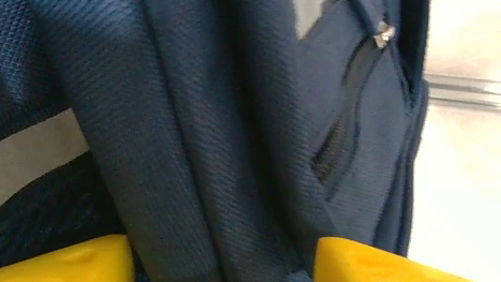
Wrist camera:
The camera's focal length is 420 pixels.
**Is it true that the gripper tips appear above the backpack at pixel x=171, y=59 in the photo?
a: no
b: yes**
a

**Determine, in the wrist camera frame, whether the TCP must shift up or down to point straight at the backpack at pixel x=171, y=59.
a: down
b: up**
b

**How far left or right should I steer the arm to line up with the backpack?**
0.9 centimetres left.

